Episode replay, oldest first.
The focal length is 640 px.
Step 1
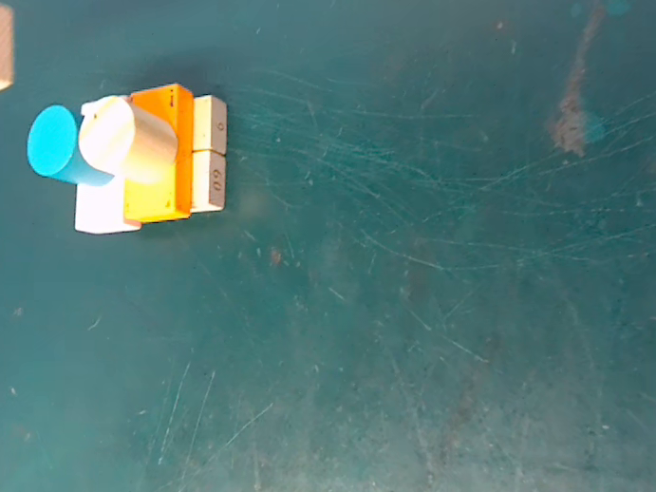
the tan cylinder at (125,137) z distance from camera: 26.1 cm
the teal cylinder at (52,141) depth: 27.8 cm
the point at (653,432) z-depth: 22.5 cm
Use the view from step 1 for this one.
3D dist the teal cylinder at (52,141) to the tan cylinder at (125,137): 4.2 cm
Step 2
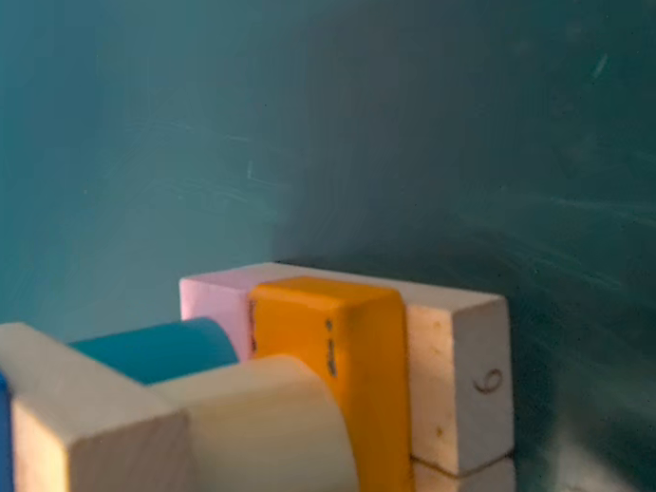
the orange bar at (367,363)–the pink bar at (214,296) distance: 4.1 cm
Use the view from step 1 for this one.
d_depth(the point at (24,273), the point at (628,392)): 12.8 cm
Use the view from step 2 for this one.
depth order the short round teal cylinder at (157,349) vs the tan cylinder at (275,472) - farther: the short round teal cylinder
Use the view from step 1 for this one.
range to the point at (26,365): 34.9 cm
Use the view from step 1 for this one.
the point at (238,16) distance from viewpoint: 31.6 cm
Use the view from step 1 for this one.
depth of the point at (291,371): 28.4 cm
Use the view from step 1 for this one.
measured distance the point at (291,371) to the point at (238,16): 16.5 cm
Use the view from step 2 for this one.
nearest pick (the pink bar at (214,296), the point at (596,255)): the point at (596,255)
